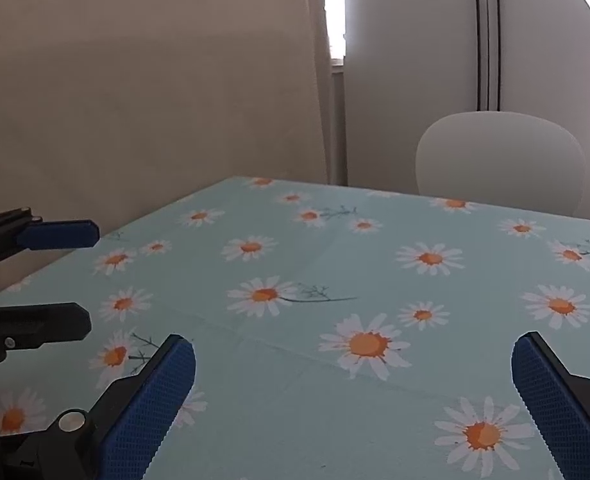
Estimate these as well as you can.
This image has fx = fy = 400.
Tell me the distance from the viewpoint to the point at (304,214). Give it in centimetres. Around 49.5 centimetres.
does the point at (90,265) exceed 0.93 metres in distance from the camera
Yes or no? No.
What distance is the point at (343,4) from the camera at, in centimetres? Around 115.4 centimetres.
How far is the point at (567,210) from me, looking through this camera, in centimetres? Around 69.1 centimetres.
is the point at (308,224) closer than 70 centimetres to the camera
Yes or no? Yes.
